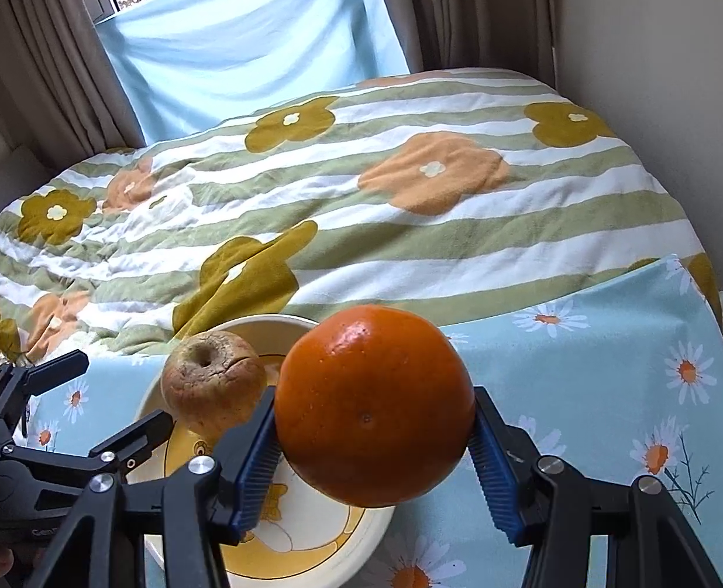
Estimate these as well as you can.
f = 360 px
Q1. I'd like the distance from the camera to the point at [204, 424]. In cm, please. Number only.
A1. 19.0

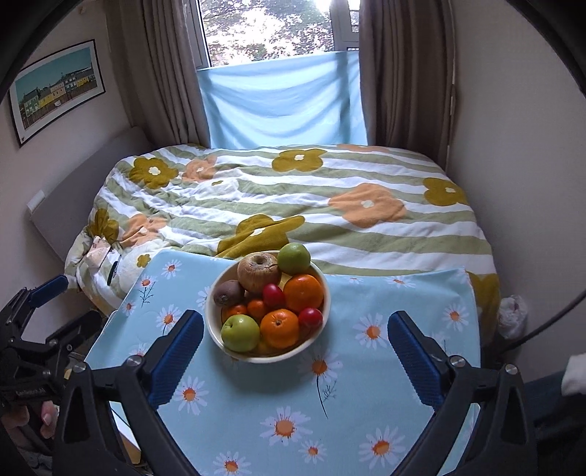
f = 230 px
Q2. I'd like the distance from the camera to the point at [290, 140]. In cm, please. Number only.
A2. 146.0

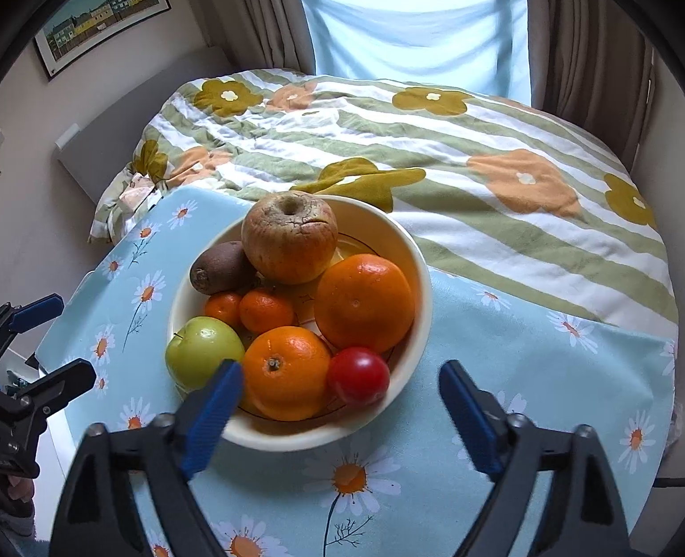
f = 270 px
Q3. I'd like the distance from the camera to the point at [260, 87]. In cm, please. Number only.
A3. 104.3

